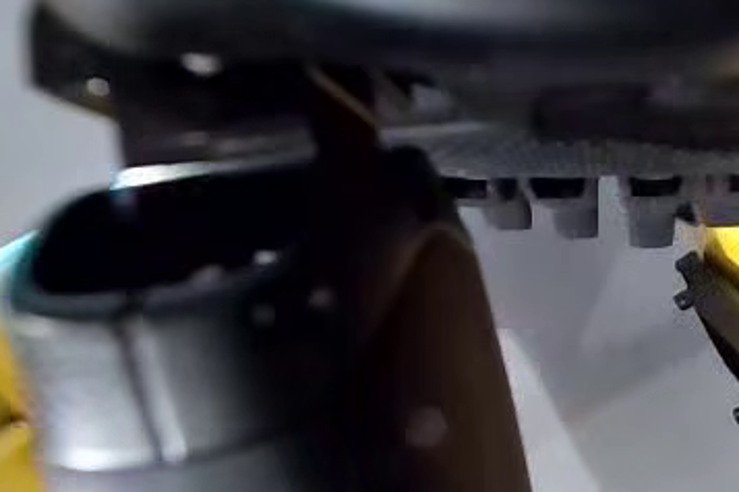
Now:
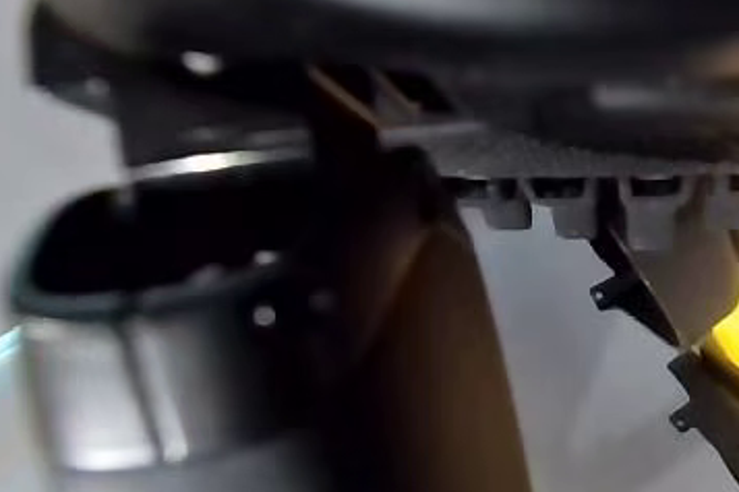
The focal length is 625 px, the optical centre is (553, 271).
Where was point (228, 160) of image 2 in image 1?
moved
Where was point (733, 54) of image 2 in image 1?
on the gripper
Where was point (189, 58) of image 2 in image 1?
on the gripper
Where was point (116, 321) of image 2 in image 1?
on the gripper
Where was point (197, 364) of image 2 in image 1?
on the gripper
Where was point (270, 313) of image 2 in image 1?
on the gripper
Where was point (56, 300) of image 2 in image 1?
on the gripper
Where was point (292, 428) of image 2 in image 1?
on the gripper
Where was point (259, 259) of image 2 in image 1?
on the gripper
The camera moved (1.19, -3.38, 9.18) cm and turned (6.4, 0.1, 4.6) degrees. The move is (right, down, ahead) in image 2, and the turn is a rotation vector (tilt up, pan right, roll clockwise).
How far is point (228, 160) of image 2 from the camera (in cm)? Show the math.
Same point in image 1: it moved, so can't triangulate
Depth ≈ 5.6 cm
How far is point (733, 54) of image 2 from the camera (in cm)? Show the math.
Same point in image 1: it moves with the camera, so can't triangulate
Depth ≈ 5.4 cm
